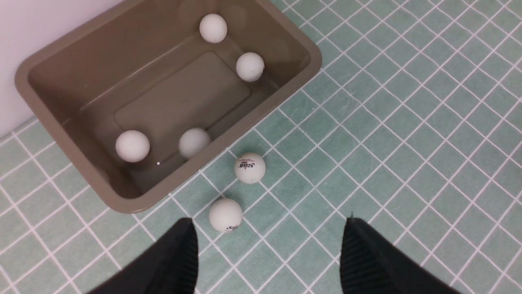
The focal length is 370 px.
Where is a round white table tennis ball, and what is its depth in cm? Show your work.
Location: (225, 213)
Edge pixels: (225, 198), (225, 232)
Apparent size = 232 - 198 = 34 px
Physical size ≈ 3.9 cm
Depth = focal length × physical size / apparent size = 370 × 3.9 / 34 = 42.4 cm
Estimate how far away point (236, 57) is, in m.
0.557
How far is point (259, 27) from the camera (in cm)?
50.9
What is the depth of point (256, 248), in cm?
45.1
